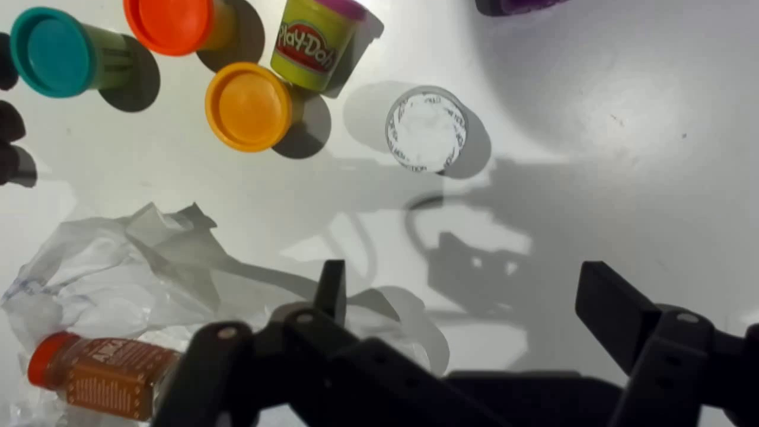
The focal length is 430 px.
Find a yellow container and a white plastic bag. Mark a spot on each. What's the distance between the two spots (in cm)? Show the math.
Yellow container: at (320, 21), depth ~ 24.4 cm
White plastic bag: at (130, 277), depth ~ 32.6 cm
Offset across the image ~ 21.8 cm
Depth offset = 32.6 - 24.4 = 8.2 cm
Total distance = sqrt(offset across the image**2 + depth offset**2) = sqrt(21.8**2 + 8.2**2) = 23.3 cm
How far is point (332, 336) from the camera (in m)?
0.11
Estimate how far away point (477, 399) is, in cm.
8.4
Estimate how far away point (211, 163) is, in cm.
32.4
